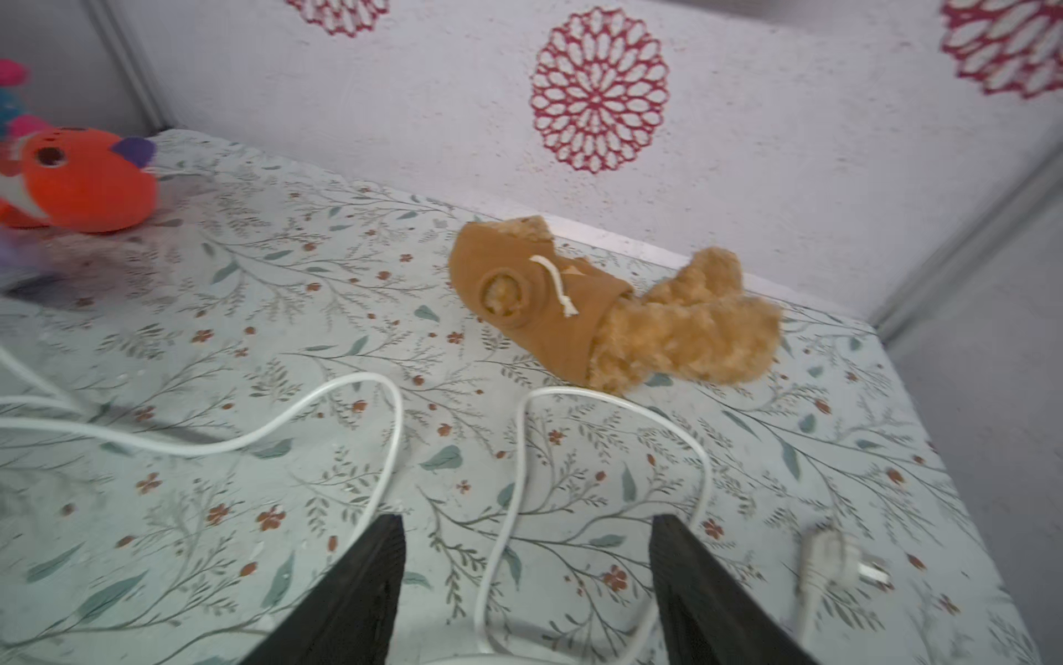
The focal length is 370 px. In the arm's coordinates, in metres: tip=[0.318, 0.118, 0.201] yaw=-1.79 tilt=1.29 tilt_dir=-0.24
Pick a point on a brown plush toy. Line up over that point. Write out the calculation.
Brown plush toy: pixel (699, 331)
Going straight down, the gripper lands at: (499, 663)
Error right in the image ~ 0.136 m
Error up in the image ~ 0.171 m
Image right, in the arm's axes = (cos(yaw), sin(yaw)) = (cos(-1.79), sin(-1.79)) = (-0.217, -0.976)
Image up, in the arm's axes = (-sin(yaw), cos(yaw)) = (0.976, -0.217)
Move = error right * image right + error up * image up = 0.136 * (-0.217, -0.976) + 0.171 * (0.976, -0.217) = (0.137, -0.170) m
New position = tip + move = (0.318, 0.118) + (0.137, -0.170) = (0.455, -0.052) m
Length of the move = sqrt(0.137**2 + (-0.170)**2) = 0.218 m
Lined up already (within 0.02 m)? 0.218 >= 0.02, so no
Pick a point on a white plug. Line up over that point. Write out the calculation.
White plug: pixel (832, 557)
Going straight down, the gripper lands at: (499, 663)
Error right in the image ~ 0.235 m
Error up in the image ~ 0.058 m
Image right, in the arm's axes = (cos(yaw), sin(yaw)) = (cos(-1.79), sin(-1.79)) = (-0.217, -0.976)
Image up, in the arm's axes = (-sin(yaw), cos(yaw)) = (0.976, -0.217)
Move = error right * image right + error up * image up = 0.235 * (-0.217, -0.976) + 0.058 * (0.976, -0.217) = (0.006, -0.242) m
New position = tip + move = (0.318, 0.118) + (0.006, -0.242) = (0.324, -0.124) m
Length of the move = sqrt(0.006**2 + (-0.242)**2) = 0.242 m
Lined up already (within 0.02 m)? 0.242 >= 0.02, so no
